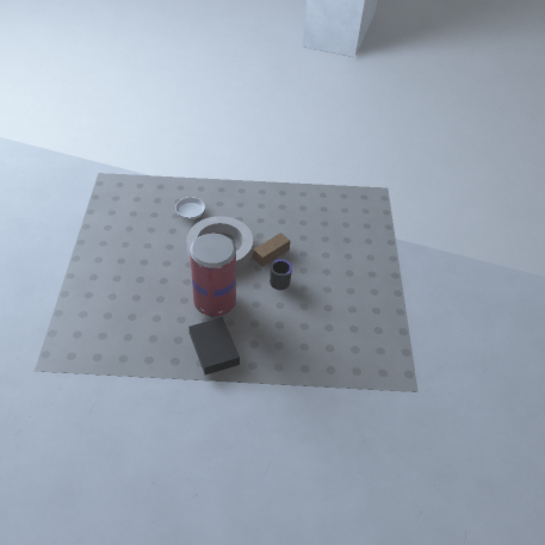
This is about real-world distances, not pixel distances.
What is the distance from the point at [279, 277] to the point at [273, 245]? 0.078 m
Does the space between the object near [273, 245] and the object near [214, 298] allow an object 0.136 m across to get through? No
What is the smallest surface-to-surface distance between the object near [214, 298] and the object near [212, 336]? 0.014 m
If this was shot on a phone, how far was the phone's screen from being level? 41°
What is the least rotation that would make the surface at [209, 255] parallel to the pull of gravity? 89°
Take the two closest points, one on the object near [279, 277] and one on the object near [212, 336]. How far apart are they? 0.107 m
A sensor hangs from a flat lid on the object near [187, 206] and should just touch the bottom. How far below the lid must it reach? 0.009 m
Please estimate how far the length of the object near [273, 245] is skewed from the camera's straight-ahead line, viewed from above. 44°
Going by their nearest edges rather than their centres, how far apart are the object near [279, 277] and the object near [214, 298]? 0.061 m
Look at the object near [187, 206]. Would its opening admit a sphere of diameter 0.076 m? No
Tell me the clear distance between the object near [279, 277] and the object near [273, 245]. 0.025 m
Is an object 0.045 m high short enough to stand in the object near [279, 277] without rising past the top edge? No
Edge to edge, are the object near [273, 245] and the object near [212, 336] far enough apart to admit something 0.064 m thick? Yes
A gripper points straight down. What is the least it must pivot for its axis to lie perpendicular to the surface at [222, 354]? 1°
